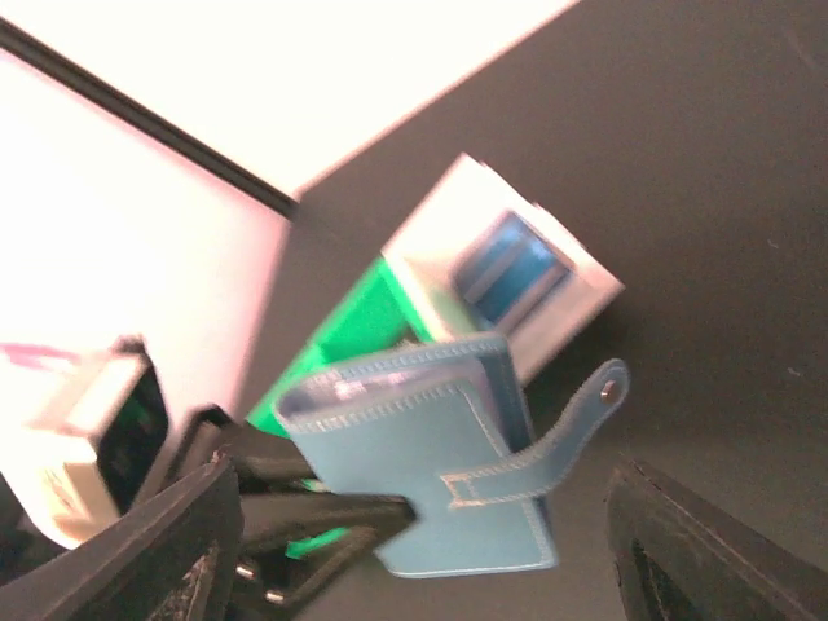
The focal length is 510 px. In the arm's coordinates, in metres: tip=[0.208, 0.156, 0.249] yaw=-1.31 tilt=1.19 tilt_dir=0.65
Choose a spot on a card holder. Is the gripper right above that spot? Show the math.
Card holder: at (427, 423)
Spot straight below the gripper: (773, 585)
Error right in the image ≈ -0.032 m
Error up in the image ≈ 0.031 m
Image right, in the arm's axes = (cos(yaw), sin(yaw)) = (cos(-1.31), sin(-1.31)) = (0.258, -0.966)
Image up, in the arm's axes = (-sin(yaw), cos(yaw)) = (0.966, 0.258)
Move = error right × image right + error up × image up = -0.032 × (0.258, -0.966) + 0.031 × (0.966, 0.258) = (0.022, 0.039) m
New position = tip + move = (0.208, 0.156) + (0.022, 0.039) = (0.230, 0.195) m
Distance to move = √(0.022² + 0.039²) = 0.045 m
Lined up (within 0.02 m)? 0.045 ≥ 0.02, so no
